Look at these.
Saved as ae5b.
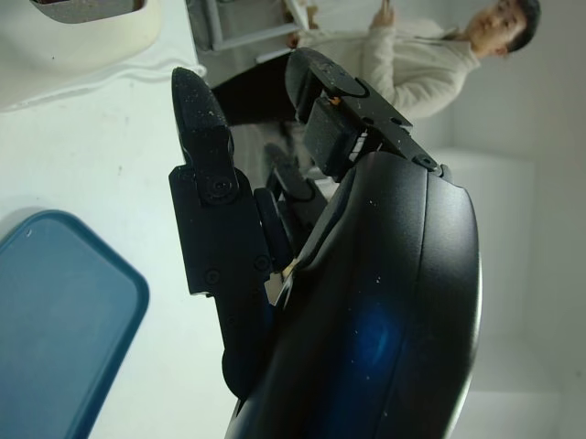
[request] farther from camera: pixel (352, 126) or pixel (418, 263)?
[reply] pixel (352, 126)
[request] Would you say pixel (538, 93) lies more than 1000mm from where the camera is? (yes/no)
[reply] Yes
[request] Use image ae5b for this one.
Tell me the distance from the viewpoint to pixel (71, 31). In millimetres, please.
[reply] 99
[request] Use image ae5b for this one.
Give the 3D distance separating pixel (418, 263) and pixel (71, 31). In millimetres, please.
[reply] 139
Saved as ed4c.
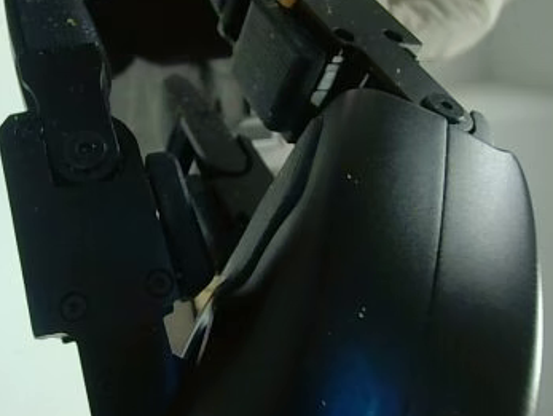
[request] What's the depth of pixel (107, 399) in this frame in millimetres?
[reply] 64
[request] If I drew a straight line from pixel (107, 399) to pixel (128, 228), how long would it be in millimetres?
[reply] 24
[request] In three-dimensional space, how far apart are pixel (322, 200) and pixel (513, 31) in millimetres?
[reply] 3991
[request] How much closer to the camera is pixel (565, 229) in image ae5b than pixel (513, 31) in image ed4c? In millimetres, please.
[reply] 1104
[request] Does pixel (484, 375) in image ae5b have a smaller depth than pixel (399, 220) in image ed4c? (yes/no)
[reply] No
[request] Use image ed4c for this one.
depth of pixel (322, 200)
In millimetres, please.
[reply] 67
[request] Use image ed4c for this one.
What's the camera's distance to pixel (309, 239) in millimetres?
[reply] 64
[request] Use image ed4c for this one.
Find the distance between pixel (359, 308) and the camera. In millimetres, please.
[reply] 60
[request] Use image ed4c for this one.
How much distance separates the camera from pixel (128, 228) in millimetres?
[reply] 70
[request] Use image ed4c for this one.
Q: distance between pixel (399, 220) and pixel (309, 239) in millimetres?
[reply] 13
